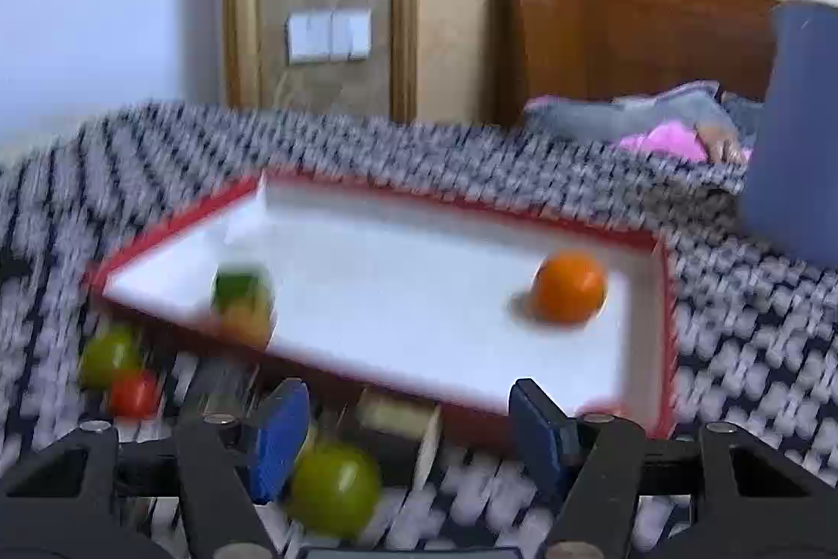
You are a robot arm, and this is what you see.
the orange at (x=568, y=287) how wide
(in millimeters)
roughly 43 millimeters
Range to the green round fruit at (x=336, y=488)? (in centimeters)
roughly 18.7 centimeters
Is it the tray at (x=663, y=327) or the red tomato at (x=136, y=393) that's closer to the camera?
the red tomato
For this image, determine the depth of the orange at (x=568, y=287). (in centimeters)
roughly 30.6 centimeters
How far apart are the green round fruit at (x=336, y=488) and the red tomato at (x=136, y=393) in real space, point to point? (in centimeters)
roughly 11.5 centimeters
